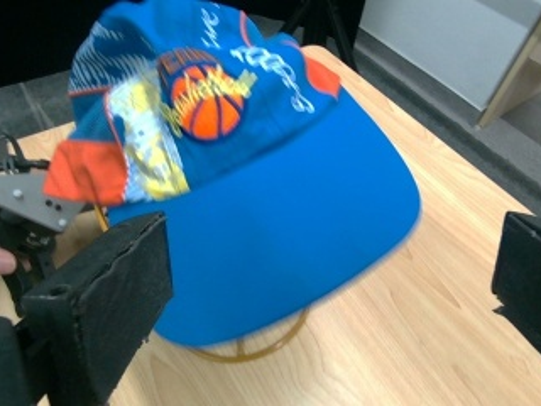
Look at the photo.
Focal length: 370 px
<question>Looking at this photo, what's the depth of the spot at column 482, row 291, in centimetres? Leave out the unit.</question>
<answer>38</answer>
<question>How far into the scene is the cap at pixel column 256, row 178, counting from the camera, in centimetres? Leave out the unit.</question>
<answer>17</answer>
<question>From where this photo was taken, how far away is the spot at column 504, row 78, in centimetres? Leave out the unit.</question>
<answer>129</answer>
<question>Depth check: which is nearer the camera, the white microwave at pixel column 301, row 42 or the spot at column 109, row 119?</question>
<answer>no white microwave in this image</answer>
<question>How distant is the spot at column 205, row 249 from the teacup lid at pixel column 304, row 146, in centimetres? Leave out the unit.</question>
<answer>no teacup lid visible</answer>
